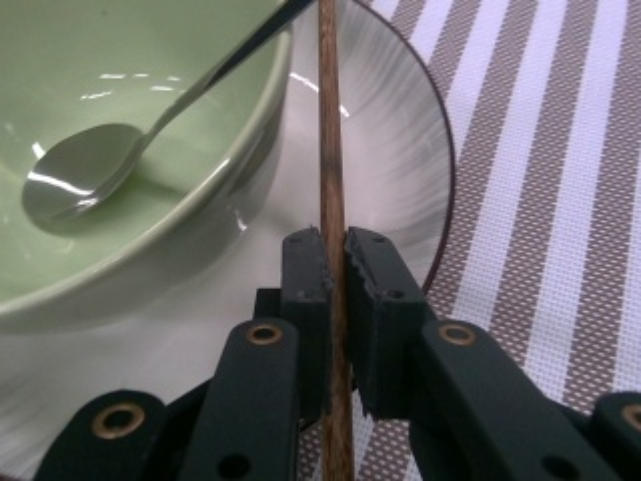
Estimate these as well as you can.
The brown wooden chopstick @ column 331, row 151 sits 95 millimetres from the camera.
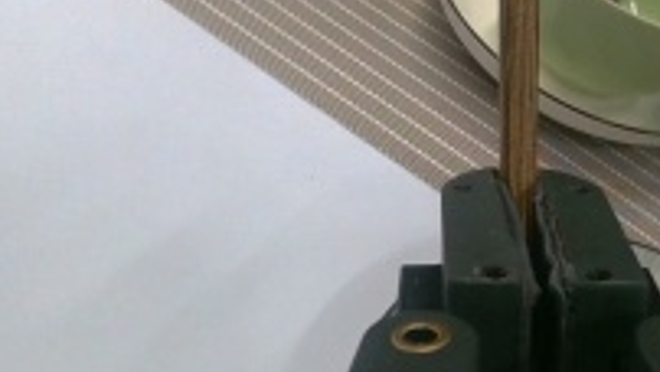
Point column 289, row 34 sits 339 millimetres from the camera.
